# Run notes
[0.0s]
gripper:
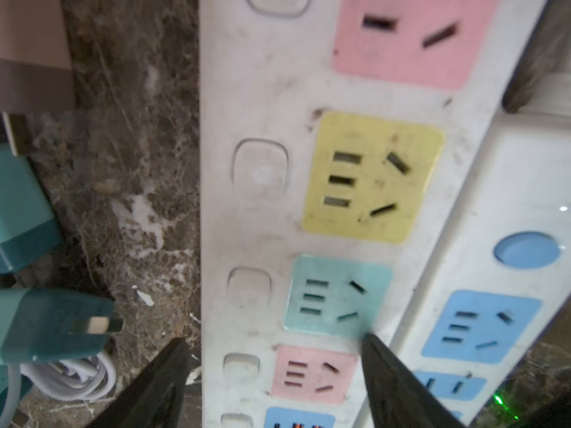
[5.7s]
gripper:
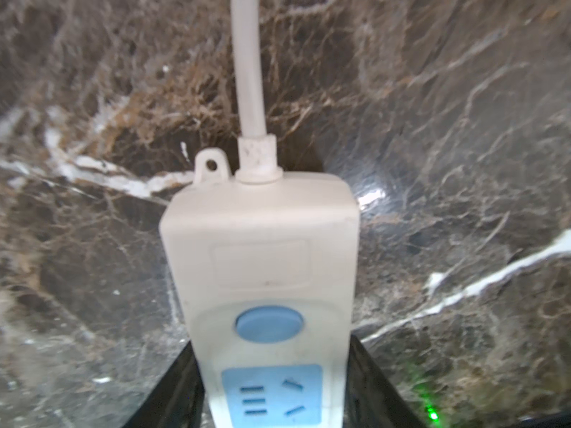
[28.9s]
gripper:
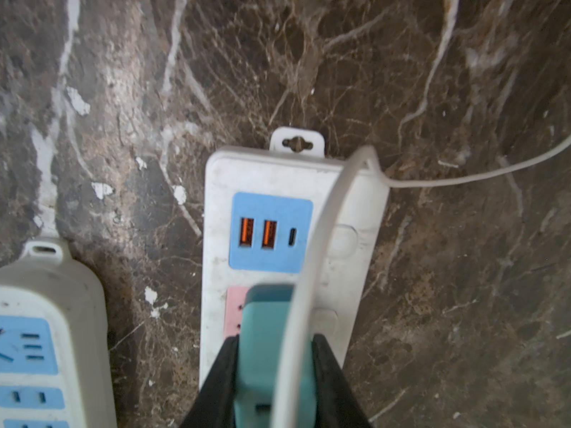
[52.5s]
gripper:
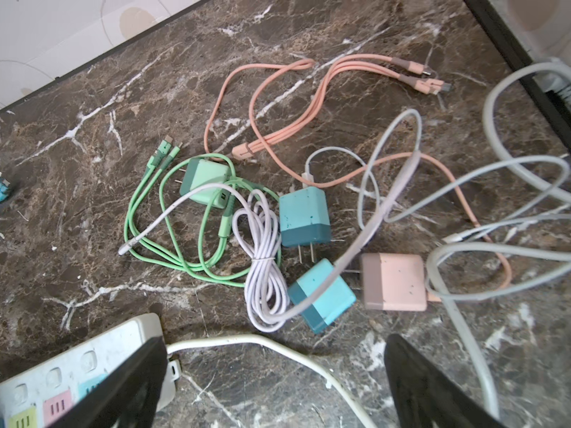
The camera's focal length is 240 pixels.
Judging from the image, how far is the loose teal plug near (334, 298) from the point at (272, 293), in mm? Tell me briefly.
My estimate is 57 millimetres.

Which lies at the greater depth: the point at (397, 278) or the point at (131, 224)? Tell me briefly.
The point at (131, 224), it's more distant.

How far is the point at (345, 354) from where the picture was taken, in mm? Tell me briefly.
It's about 212 millimetres away.

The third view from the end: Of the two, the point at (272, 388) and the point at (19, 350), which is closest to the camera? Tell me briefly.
Pretty sure it's the point at (272, 388).

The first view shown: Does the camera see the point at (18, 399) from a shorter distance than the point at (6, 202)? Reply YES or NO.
NO.

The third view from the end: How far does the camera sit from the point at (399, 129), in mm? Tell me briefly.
Its depth is about 85 millimetres.

